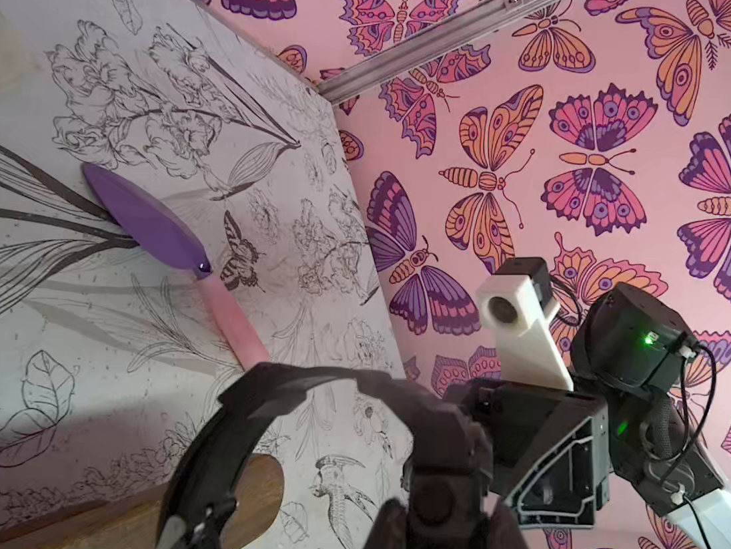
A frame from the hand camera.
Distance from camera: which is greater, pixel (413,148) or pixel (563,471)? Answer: pixel (413,148)
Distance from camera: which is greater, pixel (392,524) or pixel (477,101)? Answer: pixel (477,101)
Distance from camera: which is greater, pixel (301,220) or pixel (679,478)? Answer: pixel (301,220)
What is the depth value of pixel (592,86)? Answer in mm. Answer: 703 mm
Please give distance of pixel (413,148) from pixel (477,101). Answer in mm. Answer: 144 mm
